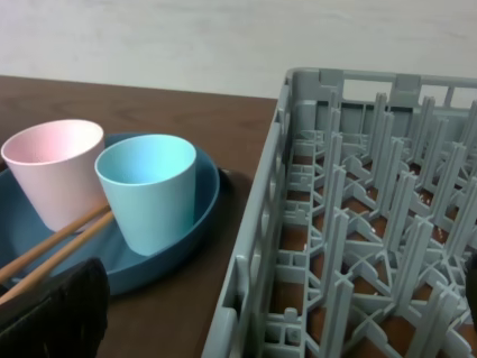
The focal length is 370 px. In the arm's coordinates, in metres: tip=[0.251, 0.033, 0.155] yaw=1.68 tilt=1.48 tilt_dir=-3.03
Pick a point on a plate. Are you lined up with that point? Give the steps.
Plate: pixel (2, 228)
Going straight down, the gripper lands: below the image
Gap right in the image ≈ -0.234 m
Gap up in the image ≈ 0.169 m
Image right, in the arm's axes = (cos(yaw), sin(yaw)) = (cos(1.68), sin(1.68)) = (-0.109, 0.994)
Image up, in the arm's axes = (-sin(yaw), cos(yaw)) = (-0.994, -0.109)
Move = gap right × image right + gap up × image up = -0.234 × (-0.109, 0.994) + 0.169 × (-0.994, -0.109) = (-0.142, -0.251) m
Goal = tip + move = (0.251, 0.033) + (-0.142, -0.251) = (0.109, -0.218) m
Distance to move = √((-0.142)² + (-0.251)²) = 0.288 m
Lined up (within 0.02 m)? 0.288 ≥ 0.02, so no
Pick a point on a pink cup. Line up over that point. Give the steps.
Pink cup: pixel (60, 179)
Going straight down, the gripper lands: below the image
Gap right in the image ≈ -0.173 m
Gap up in the image ≈ 0.172 m
Image right, in the arm's axes = (cos(yaw), sin(yaw)) = (cos(1.68), sin(1.68)) = (-0.109, 0.994)
Image up, in the arm's axes = (-sin(yaw), cos(yaw)) = (-0.994, -0.109)
Move = gap right × image right + gap up × image up = -0.173 × (-0.109, 0.994) + 0.172 × (-0.994, -0.109) = (-0.152, -0.191) m
Goal = tip + move = (0.251, 0.033) + (-0.152, -0.191) = (0.099, -0.158) m
Distance to move = √((-0.152)² + (-0.191)²) = 0.244 m
Lined up before the move (within 0.02 m)? 0.244 ≥ 0.02, so no
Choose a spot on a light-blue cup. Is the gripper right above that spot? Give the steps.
Light-blue cup: pixel (146, 165)
Going straight down, the gripper lands: below the image
Gap right in the image ≈ -0.116 m
Gap up in the image ≈ 0.202 m
Image right, in the arm's axes = (cos(yaw), sin(yaw)) = (cos(1.68), sin(1.68)) = (-0.109, 0.994)
Image up, in the arm's axes = (-sin(yaw), cos(yaw)) = (-0.994, -0.109)
Move = gap right × image right + gap up × image up = -0.116 × (-0.109, 0.994) + 0.202 × (-0.994, -0.109) = (-0.188, -0.137) m
Goal = tip + move = (0.251, 0.033) + (-0.188, -0.137) = (0.063, -0.104) m
Distance to move = √((-0.188)² + (-0.137)²) = 0.233 m
Lined up (within 0.02 m)? 0.233 ≥ 0.02, so no
